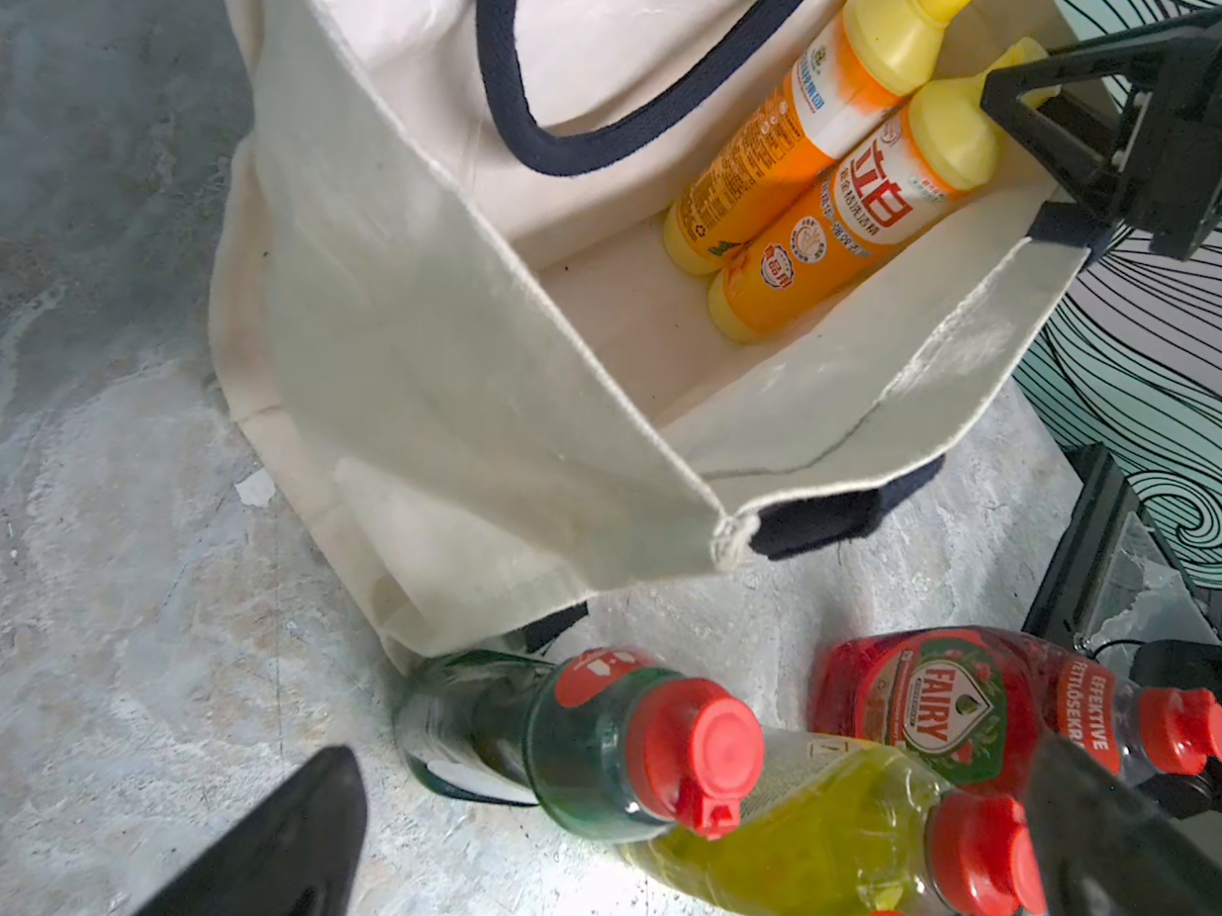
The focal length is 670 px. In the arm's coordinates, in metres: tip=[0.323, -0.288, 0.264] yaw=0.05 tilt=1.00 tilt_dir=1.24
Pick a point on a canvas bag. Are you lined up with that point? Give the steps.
Canvas bag: at (400, 281)
Spot straight below the gripper: (475, 736)
Error right in the picture ≈ -0.048 m
Error up in the picture ≈ 0.085 m
Picture right, in the arm's axes = (cos(yaw), sin(yaw)) = (cos(0.05), sin(0.05)) = (0.999, 0.050)
Picture up, in the arm's axes = (-sin(yaw), cos(yaw)) = (-0.050, 0.999)
Move = error right × picture right + error up × picture up = -0.048 × (0.999, 0.050) + 0.085 × (-0.050, 0.999) = (-0.052, 0.083) m
New position = tip + move = (0.323, -0.288) + (-0.052, 0.083) = (0.271, -0.205) m
Length of the move = √((-0.052)² + 0.083²) = 0.098 m
Lined up (within 0.02 m)? 0.098 ≥ 0.02, so no
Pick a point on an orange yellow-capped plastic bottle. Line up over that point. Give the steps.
Orange yellow-capped plastic bottle: at (868, 58)
Spot straight below the gripper: (475, 736)
Error right in the picture ≈ 0.137 m
Error up in the picture ≈ 0.277 m
Picture right, in the arm's axes = (cos(yaw), sin(yaw)) = (cos(0.05), sin(0.05)) = (0.999, 0.050)
Picture up, in the arm's axes = (-sin(yaw), cos(yaw)) = (-0.050, 0.999)
Move = error right × picture right + error up × picture up = 0.137 × (0.999, 0.050) + 0.277 × (-0.050, 0.999) = (0.123, 0.284) m
New position = tip + move = (0.323, -0.288) + (0.123, 0.284) = (0.446, -0.004) m
Length of the move = √(0.123² + 0.284²) = 0.309 m
Already lined up (within 0.02 m)? 0.309 ≥ 0.02, so no
